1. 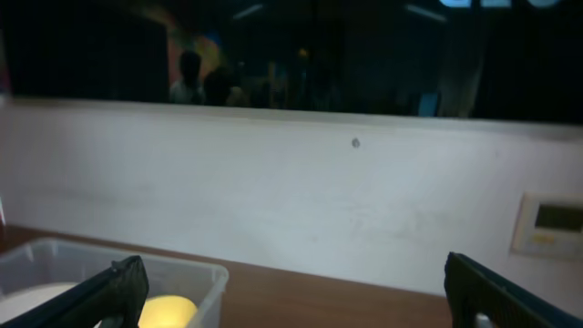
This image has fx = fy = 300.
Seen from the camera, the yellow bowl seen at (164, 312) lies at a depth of 0.505 m.
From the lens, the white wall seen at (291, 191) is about 0.694 m away.
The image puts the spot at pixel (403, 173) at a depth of 0.629 m.
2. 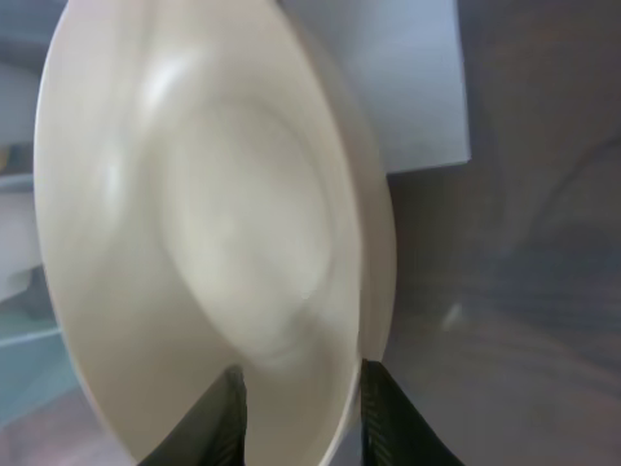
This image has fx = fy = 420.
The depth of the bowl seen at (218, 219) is 0.201 m.
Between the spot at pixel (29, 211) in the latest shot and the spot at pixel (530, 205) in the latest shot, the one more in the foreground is the spot at pixel (530, 205) in the latest shot.
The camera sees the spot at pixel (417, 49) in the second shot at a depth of 0.135 m.
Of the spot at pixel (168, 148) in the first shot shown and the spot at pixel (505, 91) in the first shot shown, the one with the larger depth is the spot at pixel (168, 148) in the first shot shown.
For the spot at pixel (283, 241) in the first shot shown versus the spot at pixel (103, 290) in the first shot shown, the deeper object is the spot at pixel (283, 241) in the first shot shown.
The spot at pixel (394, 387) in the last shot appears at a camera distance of 0.080 m.
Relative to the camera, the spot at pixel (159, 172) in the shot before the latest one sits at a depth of 0.765 m.
